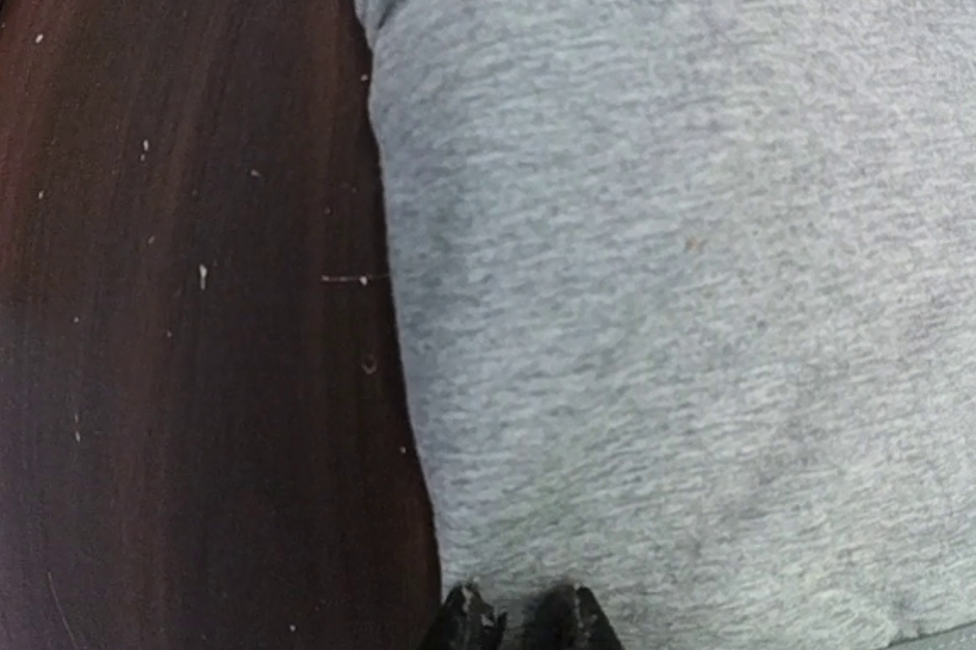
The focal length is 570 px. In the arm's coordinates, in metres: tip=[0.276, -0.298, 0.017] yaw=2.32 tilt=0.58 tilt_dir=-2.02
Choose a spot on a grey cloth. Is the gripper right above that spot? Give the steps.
Grey cloth: at (713, 143)
Going straight down, the gripper lands at: (522, 614)
Gap right in the image ≈ 0.033 m
Gap up in the image ≈ 0.079 m
Image right, in the arm's axes = (cos(yaw), sin(yaw)) = (cos(2.32), sin(2.32)) = (-0.681, 0.732)
Image up, in the arm's axes = (-sin(yaw), cos(yaw)) = (-0.732, -0.681)
Move = gap right × image right + gap up × image up = 0.033 × (-0.681, 0.732) + 0.079 × (-0.732, -0.681) = (-0.080, -0.030) m
Target = tip + move = (0.276, -0.298) + (-0.080, -0.030) = (0.196, -0.328) m
Length of the move = √((-0.080)² + (-0.030)²) = 0.085 m
Lined up (within 0.02 m)? 0.085 ≥ 0.02, so no
